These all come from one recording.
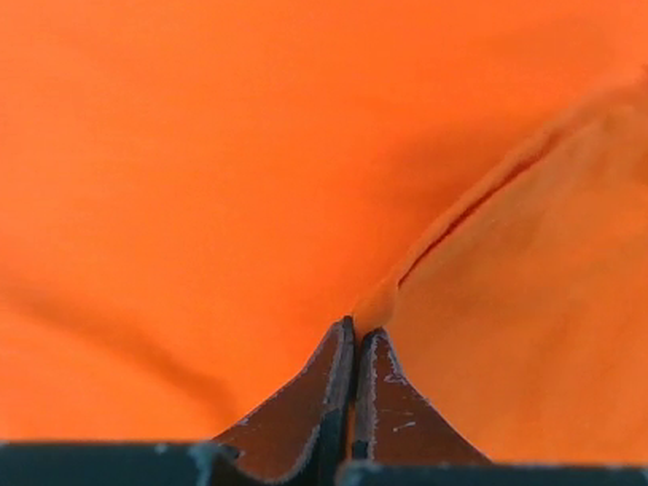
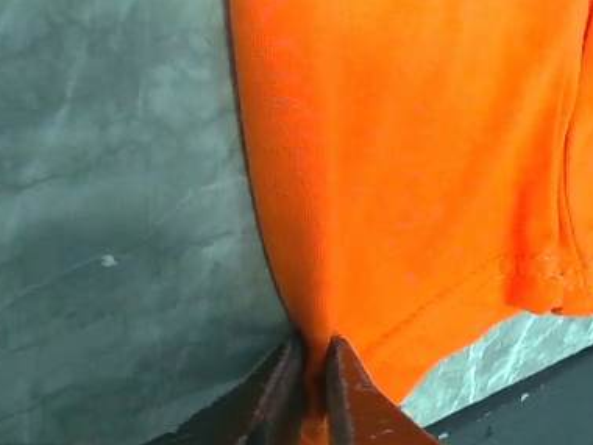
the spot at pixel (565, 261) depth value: 19.4cm.
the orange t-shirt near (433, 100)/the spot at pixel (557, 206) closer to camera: The orange t-shirt near (433, 100).
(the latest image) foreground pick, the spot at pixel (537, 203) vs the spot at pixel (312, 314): The spot at pixel (312, 314).
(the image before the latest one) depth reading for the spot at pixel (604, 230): 26.1cm.
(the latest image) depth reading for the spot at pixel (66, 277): 11.0cm.
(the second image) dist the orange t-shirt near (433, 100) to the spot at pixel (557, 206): 6.7cm.
